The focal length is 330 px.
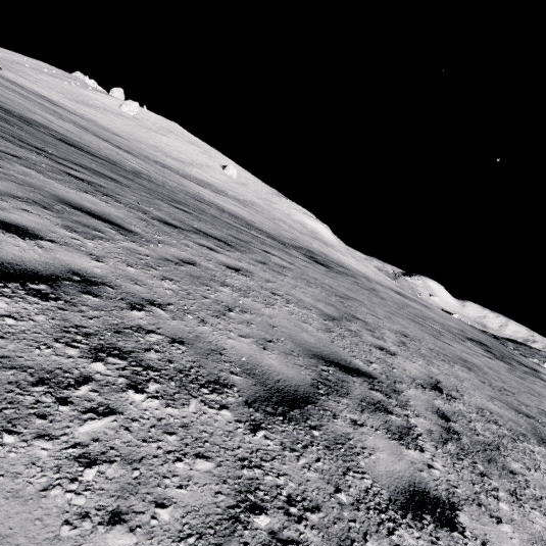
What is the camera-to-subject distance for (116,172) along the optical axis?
12.0 metres

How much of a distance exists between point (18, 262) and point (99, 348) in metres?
1.15

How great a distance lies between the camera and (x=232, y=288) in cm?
492

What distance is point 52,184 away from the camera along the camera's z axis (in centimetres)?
546

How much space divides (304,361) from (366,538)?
194cm

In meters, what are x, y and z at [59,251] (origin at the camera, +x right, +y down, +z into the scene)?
(-2.02, -0.20, 3.09)

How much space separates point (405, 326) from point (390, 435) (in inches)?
383

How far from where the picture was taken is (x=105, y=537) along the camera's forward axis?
109 cm

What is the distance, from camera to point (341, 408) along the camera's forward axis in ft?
9.55

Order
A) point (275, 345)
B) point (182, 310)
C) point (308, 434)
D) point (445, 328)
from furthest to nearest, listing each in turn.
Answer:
1. point (445, 328)
2. point (275, 345)
3. point (182, 310)
4. point (308, 434)

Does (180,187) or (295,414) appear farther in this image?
(180,187)

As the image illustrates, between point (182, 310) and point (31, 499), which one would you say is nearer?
point (31, 499)

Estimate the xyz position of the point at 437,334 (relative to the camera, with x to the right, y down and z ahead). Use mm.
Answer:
(7688, 2885, 15285)

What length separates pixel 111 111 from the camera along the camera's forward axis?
6369cm

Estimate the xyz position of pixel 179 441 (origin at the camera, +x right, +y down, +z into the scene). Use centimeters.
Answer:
(-48, 86, 164)

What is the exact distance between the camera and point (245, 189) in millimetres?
70793

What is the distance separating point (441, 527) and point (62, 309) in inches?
112

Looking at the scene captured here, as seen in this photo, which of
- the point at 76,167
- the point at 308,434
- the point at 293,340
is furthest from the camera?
the point at 76,167

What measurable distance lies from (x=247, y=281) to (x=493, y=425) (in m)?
4.51

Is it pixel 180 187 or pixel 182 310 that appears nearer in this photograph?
pixel 182 310

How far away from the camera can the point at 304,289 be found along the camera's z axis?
826 cm

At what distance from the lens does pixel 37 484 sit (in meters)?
1.14

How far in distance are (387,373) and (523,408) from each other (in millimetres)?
5447
